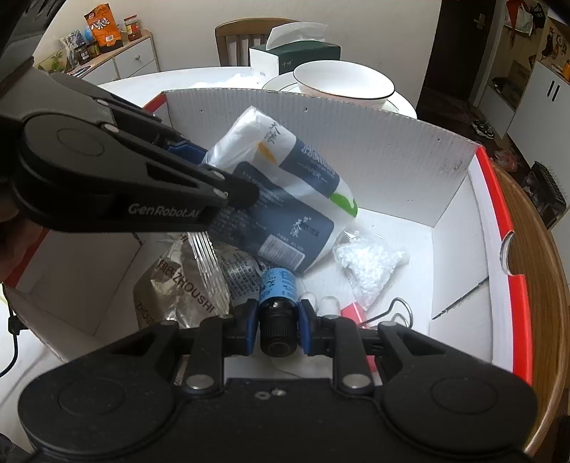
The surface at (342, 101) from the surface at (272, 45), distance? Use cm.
28.5 cm
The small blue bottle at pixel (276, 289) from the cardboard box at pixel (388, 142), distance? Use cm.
14.3 cm
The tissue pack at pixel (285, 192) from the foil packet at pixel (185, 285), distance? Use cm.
8.7 cm
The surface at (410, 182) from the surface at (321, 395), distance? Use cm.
20.7 cm
